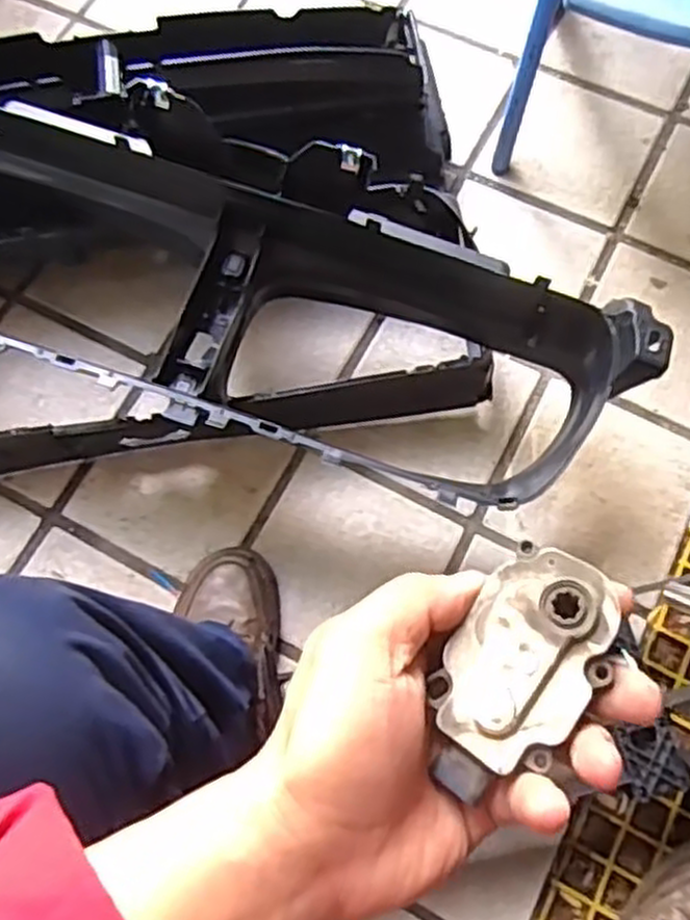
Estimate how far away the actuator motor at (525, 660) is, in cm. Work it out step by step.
Edge pixels: (590, 565), (445, 791)
Actual size ~ 10.2 cm
Apparent size = sqrt((590 - 445)**2 + (791 - 565)**2) = 269 px
Focal length ~ 820 px
Depth = focal length * actual size / apparent size = 820 * 10.2 / 269 = 31.1 cm
